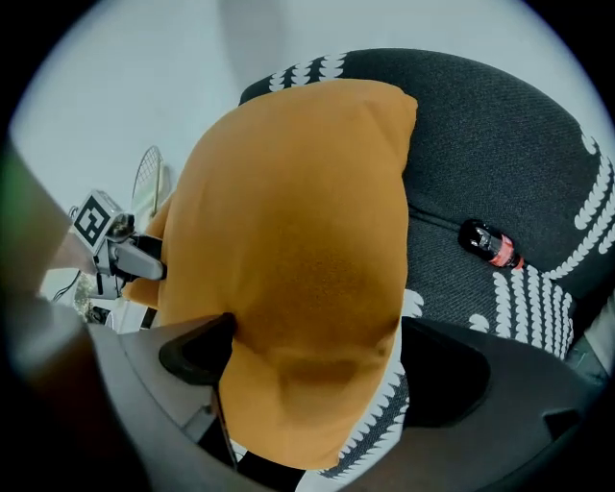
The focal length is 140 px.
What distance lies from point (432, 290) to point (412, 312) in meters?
0.05

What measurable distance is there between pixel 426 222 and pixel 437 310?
0.18m

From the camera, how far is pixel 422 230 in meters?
0.25

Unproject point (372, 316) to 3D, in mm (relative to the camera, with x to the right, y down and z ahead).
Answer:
(45, 50, 92)

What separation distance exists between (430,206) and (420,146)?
0.390ft

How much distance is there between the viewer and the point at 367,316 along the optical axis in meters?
0.09

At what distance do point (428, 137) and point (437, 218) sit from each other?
0.535 feet

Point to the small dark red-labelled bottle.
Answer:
[490, 245]

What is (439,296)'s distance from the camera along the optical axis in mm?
180

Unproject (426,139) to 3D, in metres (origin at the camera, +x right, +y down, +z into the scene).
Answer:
(0.185, -0.166, 0.161)

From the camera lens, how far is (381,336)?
3.61 inches

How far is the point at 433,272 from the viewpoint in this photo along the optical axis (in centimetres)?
20.2

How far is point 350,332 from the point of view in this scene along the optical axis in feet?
0.31

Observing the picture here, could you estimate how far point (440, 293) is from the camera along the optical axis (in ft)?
0.59

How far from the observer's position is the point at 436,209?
23.0cm
